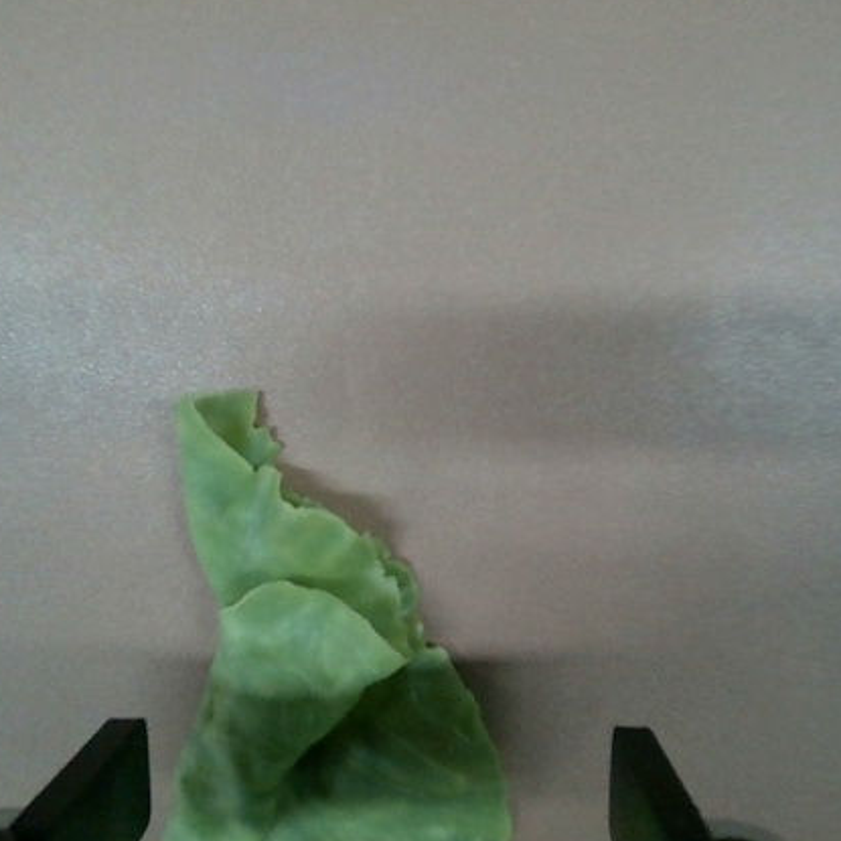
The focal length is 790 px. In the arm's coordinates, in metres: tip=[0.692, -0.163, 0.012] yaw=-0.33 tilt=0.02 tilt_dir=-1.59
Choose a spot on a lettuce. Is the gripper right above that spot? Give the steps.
Lettuce: at (339, 813)
Going straight down, the gripper lands at: (380, 763)
Error right in the picture ≈ -0.010 m
Error up in the picture ≈ -0.011 m
Picture right, in the arm's axes = (cos(yaw), sin(yaw)) = (cos(-0.33), sin(-0.33)) = (0.946, -0.324)
Picture up, in the arm's axes = (-sin(yaw), cos(yaw)) = (0.324, 0.946)
Move = error right * picture right + error up * picture up = -0.010 * (0.946, -0.324) + (-0.011) * (0.324, 0.946) = (-0.013, -0.007) m
Target = tip + move = (0.692, -0.163) + (-0.013, -0.007) = (0.679, -0.170) m
Length of the move = sqrt((-0.013)^2 + (-0.007)^2) = 0.015 m
Lined up (within 0.02 m)? 0.015 < 0.02, so yes
